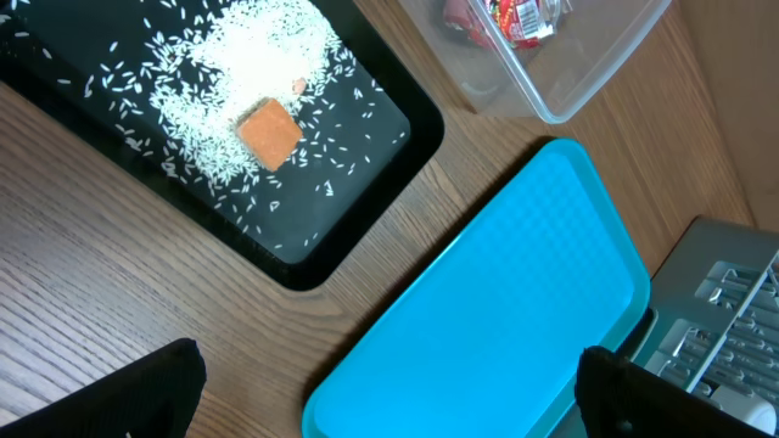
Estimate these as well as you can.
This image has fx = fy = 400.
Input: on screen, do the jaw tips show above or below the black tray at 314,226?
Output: In the image, the jaw tips are below the black tray at 314,226.
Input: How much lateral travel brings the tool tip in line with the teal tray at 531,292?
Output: Around 16.1 centimeters right.
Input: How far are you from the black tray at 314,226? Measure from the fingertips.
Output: Something like 24.9 centimeters.
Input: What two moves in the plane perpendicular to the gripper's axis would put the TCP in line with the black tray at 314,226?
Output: You'd move 6.4 centimeters left and 8.0 centimeters down.
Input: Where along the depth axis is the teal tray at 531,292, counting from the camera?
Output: It's 45.3 centimeters away.
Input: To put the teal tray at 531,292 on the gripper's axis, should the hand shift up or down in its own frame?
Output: You'd move down.
